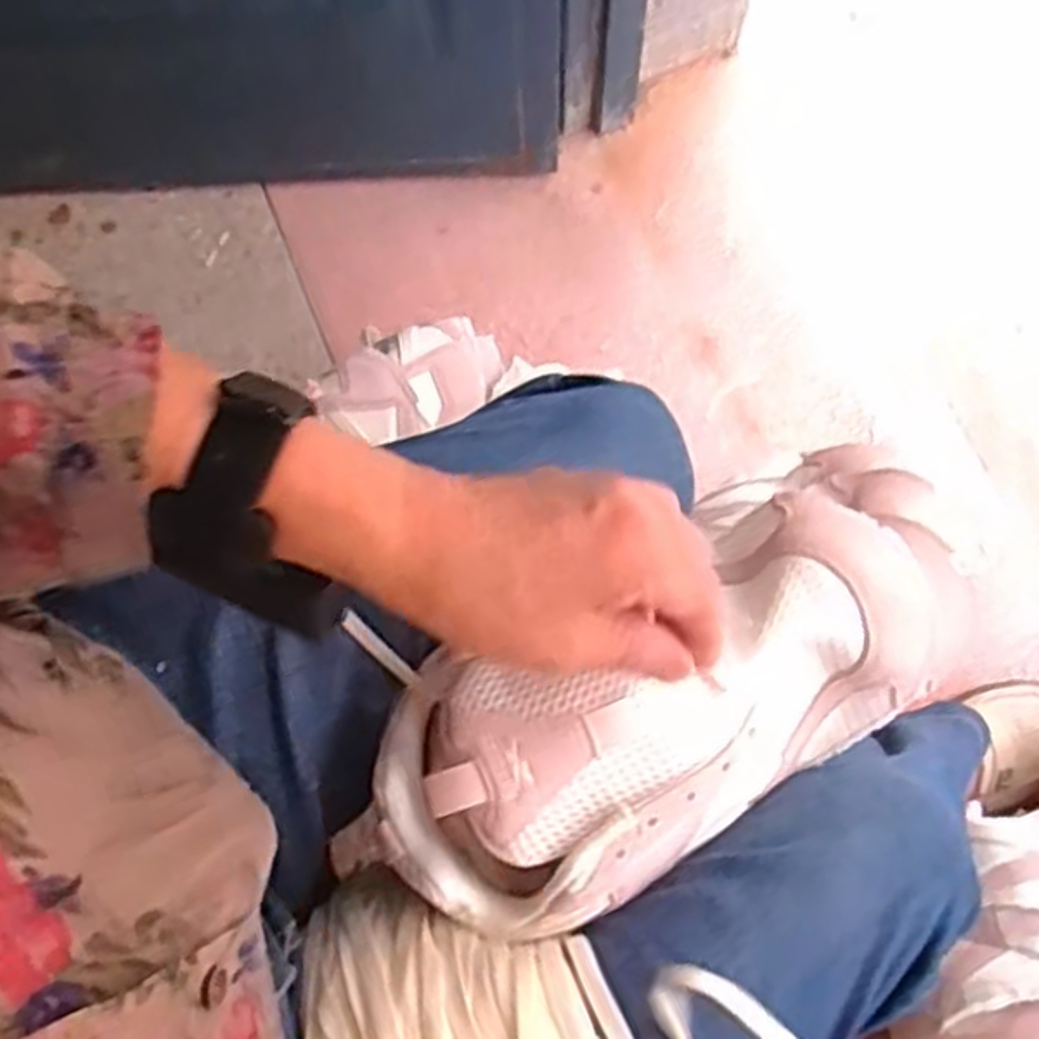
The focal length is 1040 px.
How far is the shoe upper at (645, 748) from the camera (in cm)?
41.3
